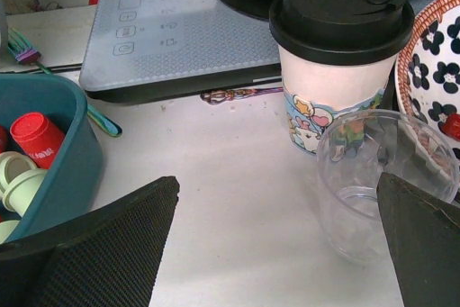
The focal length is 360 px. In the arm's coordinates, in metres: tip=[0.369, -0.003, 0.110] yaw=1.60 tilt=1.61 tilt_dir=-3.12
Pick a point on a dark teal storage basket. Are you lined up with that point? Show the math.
Dark teal storage basket: at (65, 196)
Spot straight below the gripper: (277, 278)
Error right in the picture ≈ -0.130 m
Error up in the picture ≈ 0.035 m
Picture right, in the arm's axes = (cos(yaw), sin(yaw)) = (cos(1.60), sin(1.60)) = (-0.029, 1.000)
Picture up, in the arm's axes = (-sin(yaw), cos(yaw)) = (-1.000, -0.029)
Move = error right · picture right + error up · picture up = -0.130 · (-0.029, 1.000) + 0.035 · (-1.000, -0.029) = (-0.031, -0.131) m
Target = tip + move = (0.369, -0.003) + (-0.031, -0.131) = (0.338, -0.134) m
Distance to move = √((-0.031)² + (-0.131)²) = 0.135 m
Lined up (within 0.02 m)? 0.135 ≥ 0.02, so no
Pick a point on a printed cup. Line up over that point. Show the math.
Printed cup: at (39, 138)
Spot straight below the gripper: (277, 278)
Error right in the picture ≈ -0.171 m
Error up in the picture ≈ 0.086 m
Picture right, in the arm's axes = (cos(yaw), sin(yaw)) = (cos(1.60), sin(1.60)) = (-0.029, 1.000)
Picture up, in the arm's axes = (-sin(yaw), cos(yaw)) = (-1.000, -0.029)
Move = error right · picture right + error up · picture up = -0.171 · (-0.029, 1.000) + 0.086 · (-1.000, -0.029) = (-0.081, -0.173) m
Target = tip + move = (0.369, -0.003) + (-0.081, -0.173) = (0.288, -0.176) m
Distance to move = √((-0.081)² + (-0.173)²) = 0.191 m
Lined up already (within 0.02 m)? 0.191 ≥ 0.02, so no
